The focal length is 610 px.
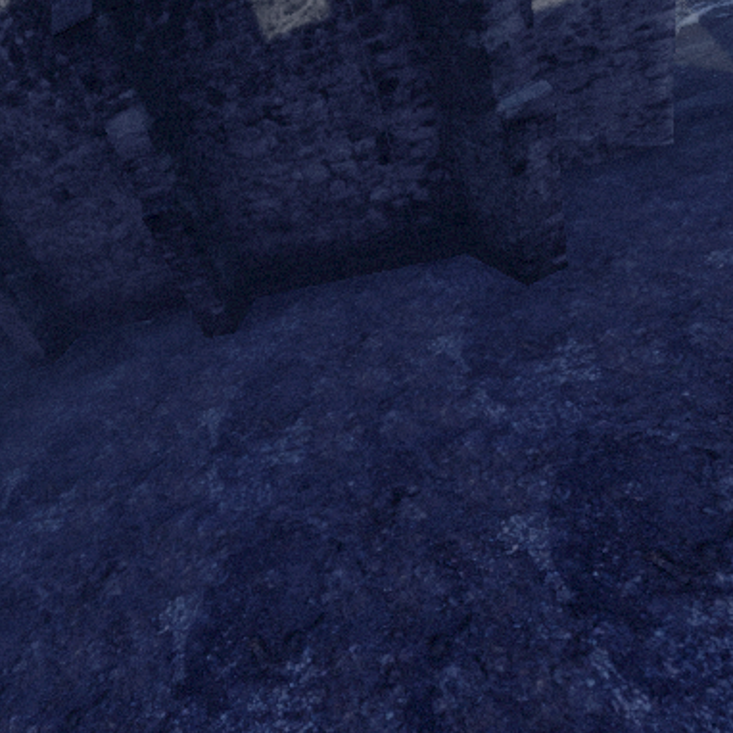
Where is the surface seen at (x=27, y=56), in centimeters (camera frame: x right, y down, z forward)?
(-531, -479, 952)

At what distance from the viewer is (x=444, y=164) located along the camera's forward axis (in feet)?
31.3

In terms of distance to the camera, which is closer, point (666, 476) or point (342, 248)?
point (666, 476)

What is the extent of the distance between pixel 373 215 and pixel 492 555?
6313 mm

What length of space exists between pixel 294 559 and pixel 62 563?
3061 millimetres

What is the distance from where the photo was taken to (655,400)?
642 cm

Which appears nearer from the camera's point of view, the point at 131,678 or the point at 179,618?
the point at 131,678

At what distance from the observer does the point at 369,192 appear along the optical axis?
993 centimetres

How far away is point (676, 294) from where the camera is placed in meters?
7.77

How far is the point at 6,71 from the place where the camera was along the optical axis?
9.70 meters

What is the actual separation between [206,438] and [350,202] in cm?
446

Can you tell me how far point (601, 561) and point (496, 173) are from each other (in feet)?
17.1

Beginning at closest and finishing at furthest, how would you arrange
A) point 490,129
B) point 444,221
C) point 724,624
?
point 724,624
point 490,129
point 444,221

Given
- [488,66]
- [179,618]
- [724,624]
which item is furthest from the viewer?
[488,66]

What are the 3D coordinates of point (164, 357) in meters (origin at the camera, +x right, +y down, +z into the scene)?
(-3.58, -0.13, 10.47)

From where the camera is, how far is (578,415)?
6.51m

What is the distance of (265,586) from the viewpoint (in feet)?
18.5

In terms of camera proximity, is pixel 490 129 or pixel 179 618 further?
pixel 490 129

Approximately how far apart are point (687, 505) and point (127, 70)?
848 cm

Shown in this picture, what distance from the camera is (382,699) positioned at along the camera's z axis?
14.6 ft

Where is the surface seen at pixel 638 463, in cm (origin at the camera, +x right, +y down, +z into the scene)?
(237, 90, 580)

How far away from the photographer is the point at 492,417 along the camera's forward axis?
684cm

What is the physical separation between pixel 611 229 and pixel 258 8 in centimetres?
573
